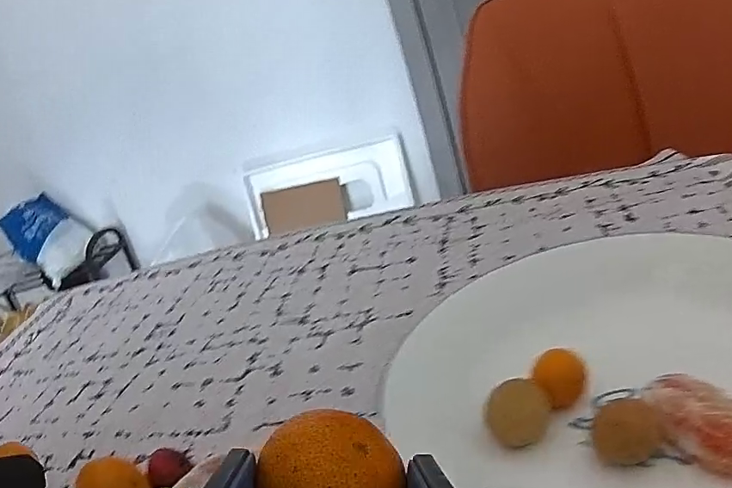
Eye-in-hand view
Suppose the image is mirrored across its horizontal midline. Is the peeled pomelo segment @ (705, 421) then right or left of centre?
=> Right
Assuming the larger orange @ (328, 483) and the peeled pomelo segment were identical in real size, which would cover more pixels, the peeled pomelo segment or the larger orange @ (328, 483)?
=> The larger orange
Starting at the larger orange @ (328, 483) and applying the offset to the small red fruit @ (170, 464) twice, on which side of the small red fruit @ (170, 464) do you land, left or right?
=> Left
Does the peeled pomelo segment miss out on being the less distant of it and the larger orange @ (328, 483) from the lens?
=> Yes
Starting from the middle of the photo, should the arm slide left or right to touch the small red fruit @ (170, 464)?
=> Left
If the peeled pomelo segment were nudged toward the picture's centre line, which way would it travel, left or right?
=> Left
